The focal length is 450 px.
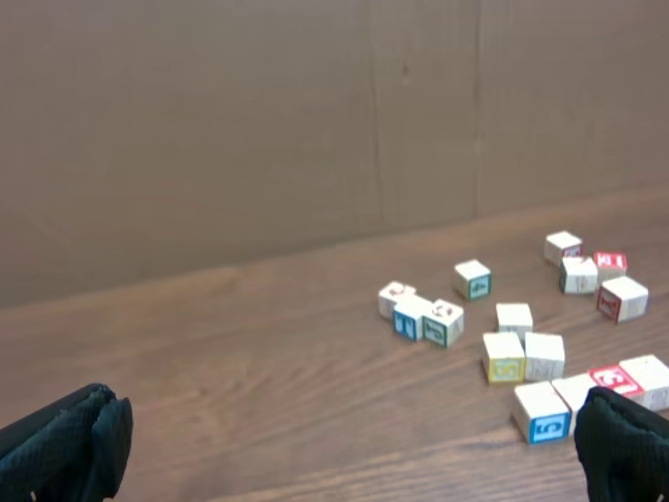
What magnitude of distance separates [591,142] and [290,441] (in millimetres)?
606

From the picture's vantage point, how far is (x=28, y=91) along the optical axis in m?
0.553

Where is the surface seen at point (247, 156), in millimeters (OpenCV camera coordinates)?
(-118, -128, 615)

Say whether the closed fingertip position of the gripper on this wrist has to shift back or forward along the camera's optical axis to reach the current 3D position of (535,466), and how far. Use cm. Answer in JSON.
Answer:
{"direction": "forward", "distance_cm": 23.0}

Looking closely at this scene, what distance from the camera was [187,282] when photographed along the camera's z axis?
0.633 m

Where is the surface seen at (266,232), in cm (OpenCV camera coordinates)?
(-9.8, -2.8, 66.3)

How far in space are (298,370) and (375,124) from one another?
13.65 inches

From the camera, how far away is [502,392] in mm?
389

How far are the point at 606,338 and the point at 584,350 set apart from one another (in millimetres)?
31

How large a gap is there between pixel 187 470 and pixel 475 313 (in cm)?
32.0

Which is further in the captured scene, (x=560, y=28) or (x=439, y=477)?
(x=560, y=28)

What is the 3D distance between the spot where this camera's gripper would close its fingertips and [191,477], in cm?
31.7

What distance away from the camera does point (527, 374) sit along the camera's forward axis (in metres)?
0.392

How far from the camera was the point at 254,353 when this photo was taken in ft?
1.572

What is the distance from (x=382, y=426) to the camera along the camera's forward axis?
1.232 feet

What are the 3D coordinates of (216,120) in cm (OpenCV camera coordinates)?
(-15.3, -17.0, 59.0)

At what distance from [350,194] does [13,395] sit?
18.29 inches

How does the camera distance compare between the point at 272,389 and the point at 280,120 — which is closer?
the point at 272,389

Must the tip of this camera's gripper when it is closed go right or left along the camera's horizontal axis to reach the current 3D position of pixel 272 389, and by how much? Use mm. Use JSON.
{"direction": "left", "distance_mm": 58}

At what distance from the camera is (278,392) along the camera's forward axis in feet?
1.394

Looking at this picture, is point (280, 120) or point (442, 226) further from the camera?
point (442, 226)

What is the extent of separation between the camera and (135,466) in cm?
37.0

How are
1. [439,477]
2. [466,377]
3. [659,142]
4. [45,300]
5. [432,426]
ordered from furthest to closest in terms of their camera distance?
[659,142] > [45,300] > [466,377] > [432,426] > [439,477]

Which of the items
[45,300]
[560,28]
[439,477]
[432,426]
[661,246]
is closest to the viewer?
[439,477]

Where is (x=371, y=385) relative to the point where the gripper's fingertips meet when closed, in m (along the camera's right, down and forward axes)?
(0.035, 0.090, 0.322)

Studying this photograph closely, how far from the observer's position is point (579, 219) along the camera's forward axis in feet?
2.120

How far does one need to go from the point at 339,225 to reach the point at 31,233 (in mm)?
432
